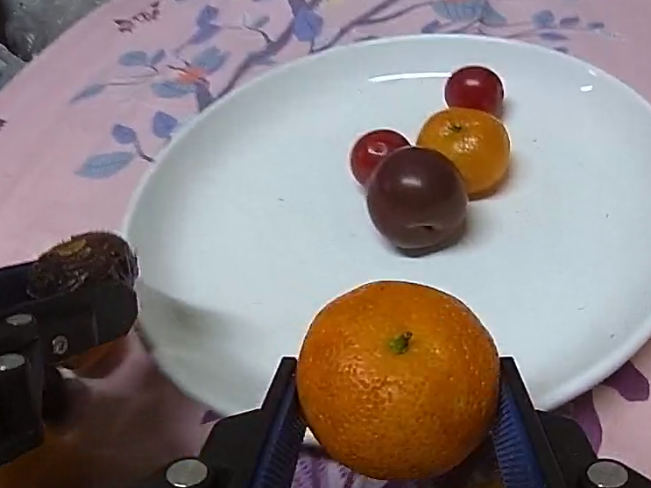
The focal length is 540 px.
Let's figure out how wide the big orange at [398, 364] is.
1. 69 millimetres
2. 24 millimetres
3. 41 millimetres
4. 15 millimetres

3

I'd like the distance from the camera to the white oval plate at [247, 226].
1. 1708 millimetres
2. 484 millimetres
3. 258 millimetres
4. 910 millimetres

3

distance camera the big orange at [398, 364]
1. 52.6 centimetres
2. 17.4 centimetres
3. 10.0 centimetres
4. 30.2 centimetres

3

